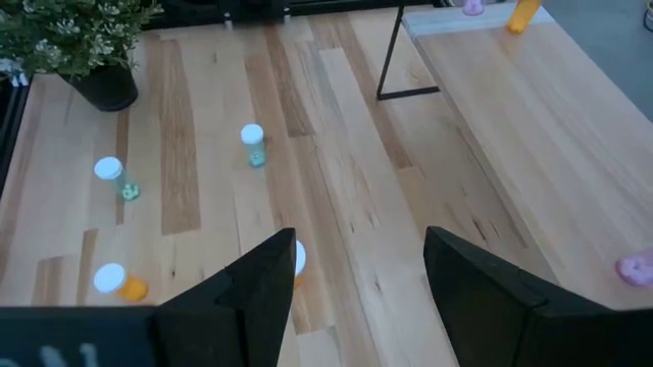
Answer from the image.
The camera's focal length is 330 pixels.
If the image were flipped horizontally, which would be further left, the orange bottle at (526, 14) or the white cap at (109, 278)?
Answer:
the orange bottle
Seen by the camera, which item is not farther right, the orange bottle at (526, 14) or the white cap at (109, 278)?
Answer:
the white cap
